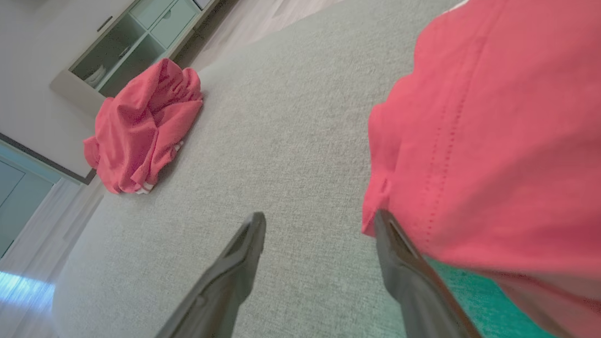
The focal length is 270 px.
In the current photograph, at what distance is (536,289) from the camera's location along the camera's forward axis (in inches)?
2.50

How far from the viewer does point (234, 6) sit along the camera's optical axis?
8.018 ft

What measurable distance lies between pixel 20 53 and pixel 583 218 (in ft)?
7.862

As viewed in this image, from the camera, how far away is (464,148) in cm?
8.2

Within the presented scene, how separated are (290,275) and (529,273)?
10.4 centimetres

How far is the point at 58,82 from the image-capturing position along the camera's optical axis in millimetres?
1661

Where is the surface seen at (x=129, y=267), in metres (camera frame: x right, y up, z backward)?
(-0.160, -0.092, -0.249)

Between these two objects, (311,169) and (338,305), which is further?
(311,169)

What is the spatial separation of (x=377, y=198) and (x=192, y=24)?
7.915 feet

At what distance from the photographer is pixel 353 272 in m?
0.119

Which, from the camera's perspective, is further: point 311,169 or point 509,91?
point 311,169

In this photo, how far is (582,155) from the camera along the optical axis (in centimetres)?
6.1

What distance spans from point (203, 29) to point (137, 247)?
2.760 metres

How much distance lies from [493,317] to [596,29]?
0.300ft

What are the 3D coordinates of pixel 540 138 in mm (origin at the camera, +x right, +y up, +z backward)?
(63, 8, -68)

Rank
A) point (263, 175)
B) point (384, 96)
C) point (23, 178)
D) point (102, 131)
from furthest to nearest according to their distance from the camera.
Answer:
point (23, 178)
point (102, 131)
point (263, 175)
point (384, 96)

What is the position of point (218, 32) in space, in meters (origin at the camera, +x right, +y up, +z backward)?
(-0.628, 1.050, -2.234)

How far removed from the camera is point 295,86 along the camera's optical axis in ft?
0.790

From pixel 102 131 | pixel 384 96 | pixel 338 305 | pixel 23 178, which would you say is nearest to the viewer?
pixel 338 305

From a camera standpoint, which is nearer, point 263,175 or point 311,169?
point 311,169

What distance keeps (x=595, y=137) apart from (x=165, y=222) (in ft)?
0.897

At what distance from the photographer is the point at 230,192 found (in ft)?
0.681

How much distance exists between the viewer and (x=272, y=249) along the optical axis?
15.5cm
